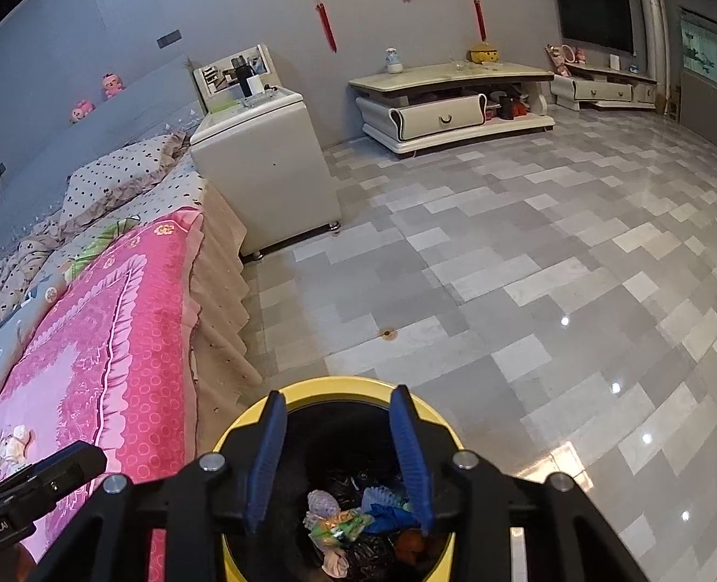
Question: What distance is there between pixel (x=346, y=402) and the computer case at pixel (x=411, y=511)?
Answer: I don't see any computer case in this image.

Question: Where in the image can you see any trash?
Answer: (x=347, y=531)

